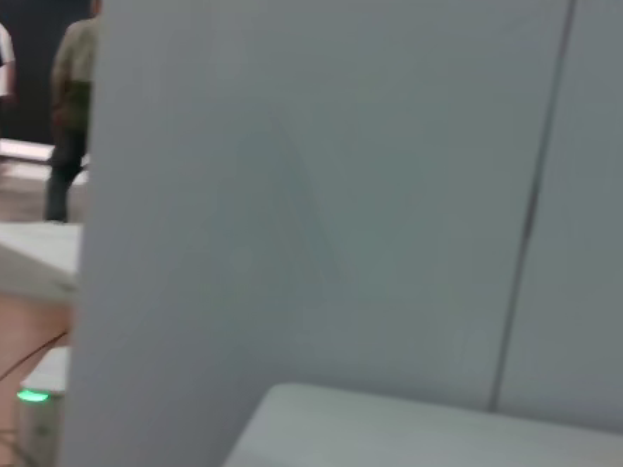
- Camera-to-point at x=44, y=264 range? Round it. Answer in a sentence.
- The point at x=44, y=264 sits 118cm from the camera.
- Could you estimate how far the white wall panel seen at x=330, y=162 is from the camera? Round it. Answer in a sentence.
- Relative to the camera, the white wall panel seen at x=330, y=162 sits at a depth of 73cm.
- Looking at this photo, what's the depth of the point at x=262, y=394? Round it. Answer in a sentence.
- The distance between the lens and the point at x=262, y=394 is 78cm.
